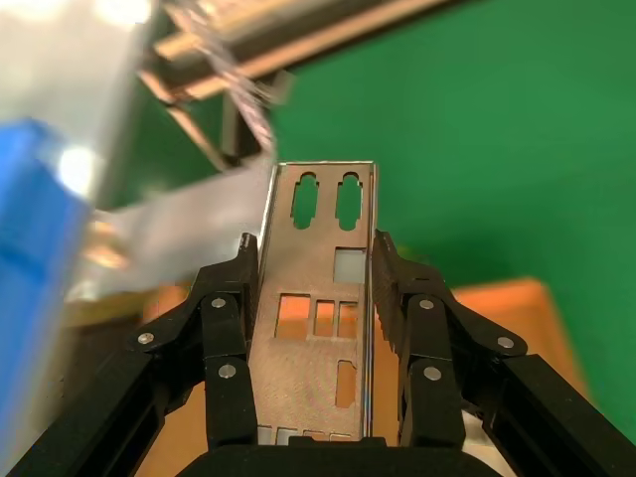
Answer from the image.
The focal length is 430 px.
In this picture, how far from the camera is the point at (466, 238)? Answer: The point at (466, 238) lies at roughly 493 mm from the camera.
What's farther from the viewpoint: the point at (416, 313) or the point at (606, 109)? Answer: Of the point at (416, 313) and the point at (606, 109), the one farther from the camera is the point at (606, 109).
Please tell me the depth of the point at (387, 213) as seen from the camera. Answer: The depth of the point at (387, 213) is 548 mm.
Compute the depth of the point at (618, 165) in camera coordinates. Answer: Seen from the camera, the point at (618, 165) lies at a depth of 476 mm.
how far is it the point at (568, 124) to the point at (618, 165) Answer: distance from the point at (568, 124) to the point at (618, 165) is roughly 78 mm
